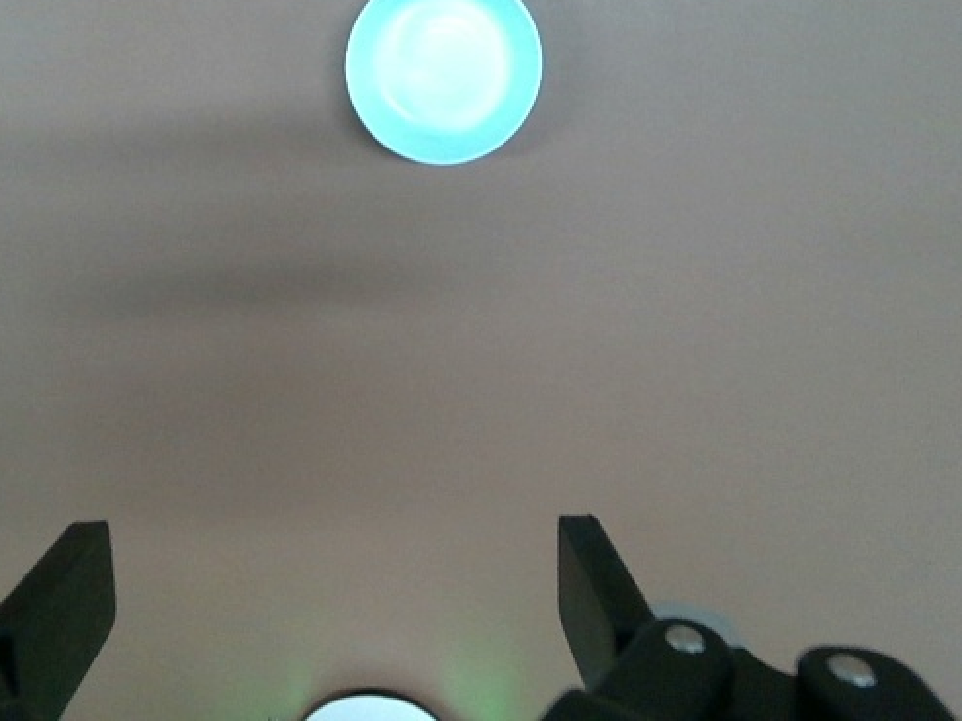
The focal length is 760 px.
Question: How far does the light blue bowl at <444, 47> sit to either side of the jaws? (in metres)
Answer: right by 0.052 metres

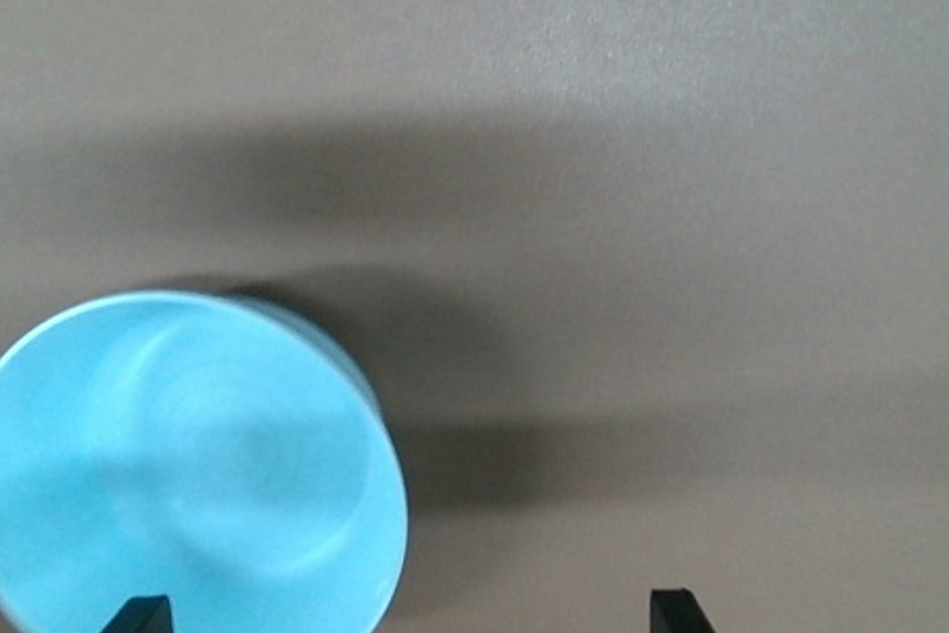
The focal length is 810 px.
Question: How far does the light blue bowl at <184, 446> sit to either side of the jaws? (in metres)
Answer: left by 0.077 metres

